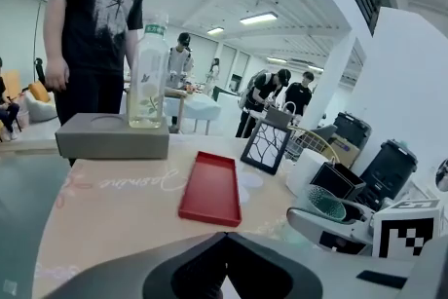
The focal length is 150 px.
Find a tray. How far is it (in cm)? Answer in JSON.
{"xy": [210, 193], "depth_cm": 28.1}
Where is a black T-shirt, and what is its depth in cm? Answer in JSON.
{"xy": [297, 93], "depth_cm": 236.7}
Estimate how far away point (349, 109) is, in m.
2.179
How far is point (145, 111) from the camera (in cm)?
27.2
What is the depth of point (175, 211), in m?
0.227
